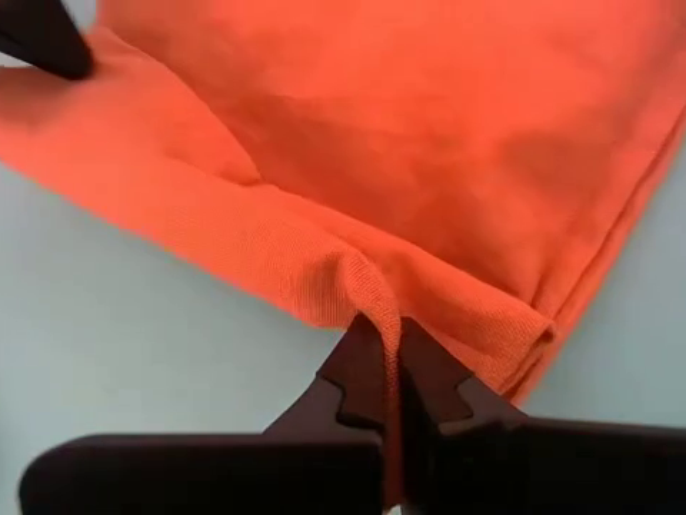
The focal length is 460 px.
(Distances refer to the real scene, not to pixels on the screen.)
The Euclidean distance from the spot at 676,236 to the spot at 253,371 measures 6 in.
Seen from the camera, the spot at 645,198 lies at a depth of 5 in.
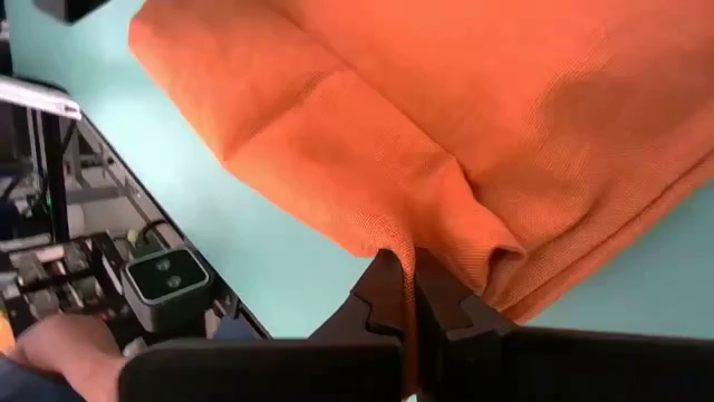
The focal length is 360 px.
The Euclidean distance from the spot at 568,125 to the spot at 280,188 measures 4 in.
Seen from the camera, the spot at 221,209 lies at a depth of 10 in.
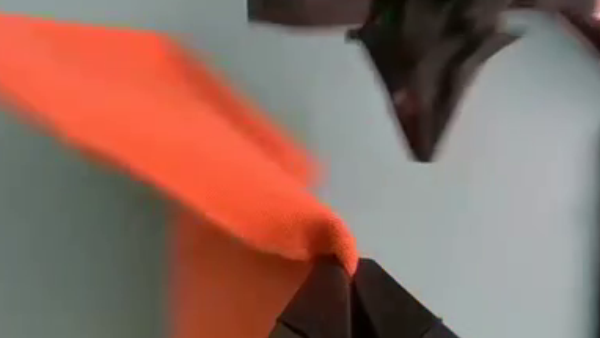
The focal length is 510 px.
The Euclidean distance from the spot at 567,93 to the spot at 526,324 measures 10 in.
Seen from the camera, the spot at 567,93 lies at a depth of 22 in.
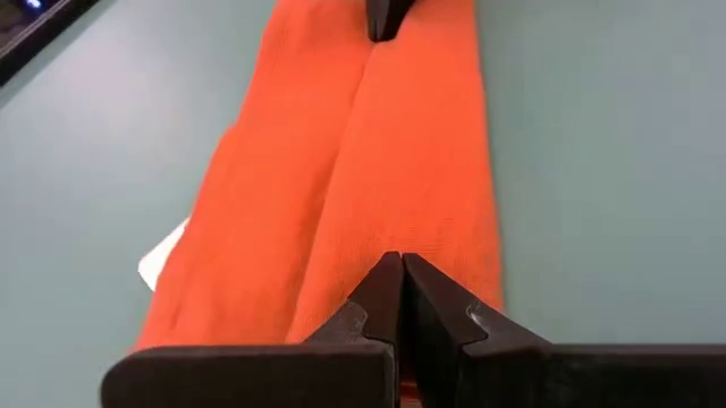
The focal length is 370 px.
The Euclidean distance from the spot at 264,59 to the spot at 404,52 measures 4 in.
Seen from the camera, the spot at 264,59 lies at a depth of 9 in.
